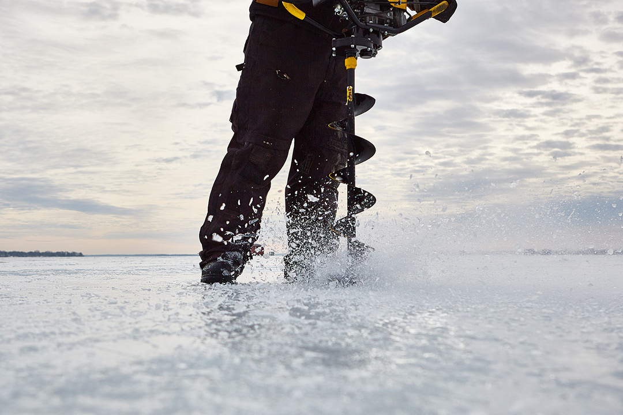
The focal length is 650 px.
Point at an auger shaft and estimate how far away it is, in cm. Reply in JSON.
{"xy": [352, 148], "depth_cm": 258.8}
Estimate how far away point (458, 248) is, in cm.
266.0
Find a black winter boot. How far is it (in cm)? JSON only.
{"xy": [223, 268], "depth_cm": 245.8}
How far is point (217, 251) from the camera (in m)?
2.55
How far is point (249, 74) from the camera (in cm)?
266.0
